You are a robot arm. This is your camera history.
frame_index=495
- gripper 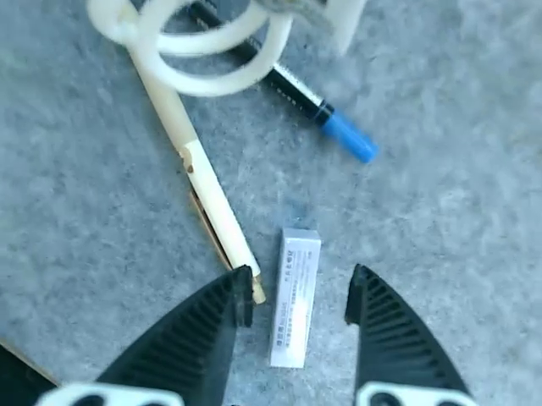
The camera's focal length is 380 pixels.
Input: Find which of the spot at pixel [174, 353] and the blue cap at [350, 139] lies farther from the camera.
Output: The blue cap at [350, 139], I'd say.
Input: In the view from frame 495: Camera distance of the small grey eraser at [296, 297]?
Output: I'd say 0.168m.
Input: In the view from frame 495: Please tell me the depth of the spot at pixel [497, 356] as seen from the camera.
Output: Close to 0.189m.
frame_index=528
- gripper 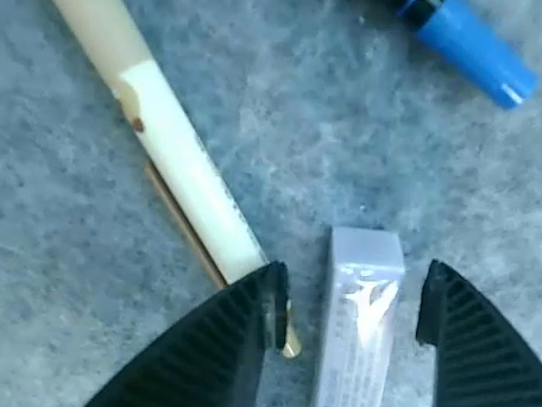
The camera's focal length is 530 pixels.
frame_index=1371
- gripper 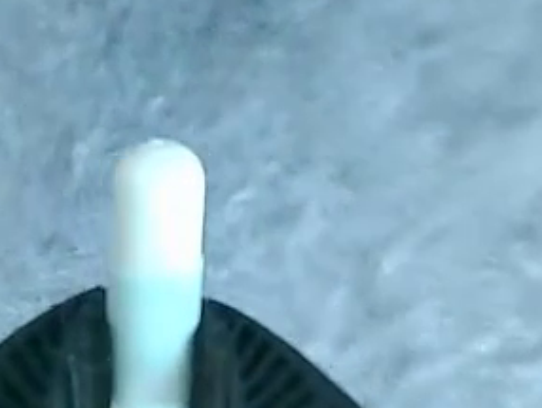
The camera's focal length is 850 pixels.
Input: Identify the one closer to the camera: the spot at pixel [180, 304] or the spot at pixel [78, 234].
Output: The spot at pixel [180, 304], by the look of it.
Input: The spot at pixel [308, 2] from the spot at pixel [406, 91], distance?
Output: Close to 0.027m.
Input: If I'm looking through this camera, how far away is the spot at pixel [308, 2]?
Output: Close to 0.162m.
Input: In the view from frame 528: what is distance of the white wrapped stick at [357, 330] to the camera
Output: 0.123m, roughly.
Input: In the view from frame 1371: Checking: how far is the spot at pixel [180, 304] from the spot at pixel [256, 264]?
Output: Best guess: 0.067m.
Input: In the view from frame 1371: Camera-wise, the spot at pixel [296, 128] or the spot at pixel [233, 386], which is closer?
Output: The spot at pixel [233, 386] is nearer.
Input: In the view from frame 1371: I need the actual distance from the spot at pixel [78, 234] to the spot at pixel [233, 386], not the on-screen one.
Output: About 0.078m apart.
